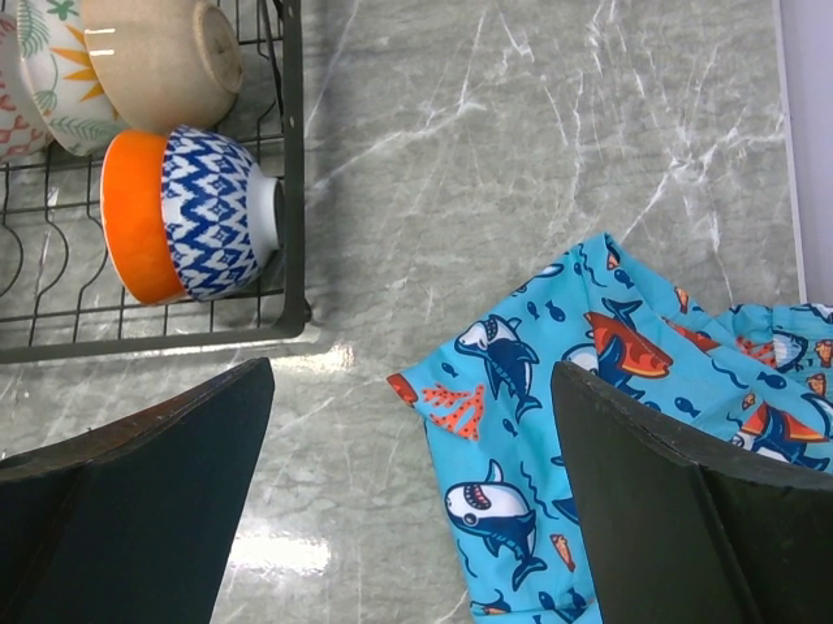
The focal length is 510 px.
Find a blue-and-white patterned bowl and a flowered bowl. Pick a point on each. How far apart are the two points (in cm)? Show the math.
Blue-and-white patterned bowl: pixel (218, 195), depth ≈ 30.1 cm
Flowered bowl: pixel (76, 109), depth ≈ 34.5 cm
Gap in the image plane ≈ 13.5 cm
Depth gap = 34.5 − 30.1 = 4.4 cm
Total distance = √(gap in the image plane² + depth gap²) = √(13.5² + 4.4²) = 14.2 cm
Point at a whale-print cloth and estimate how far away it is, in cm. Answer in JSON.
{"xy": [742, 376], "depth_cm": 31.3}
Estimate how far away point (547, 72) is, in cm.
42.4
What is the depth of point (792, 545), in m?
0.052
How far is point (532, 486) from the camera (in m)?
0.343
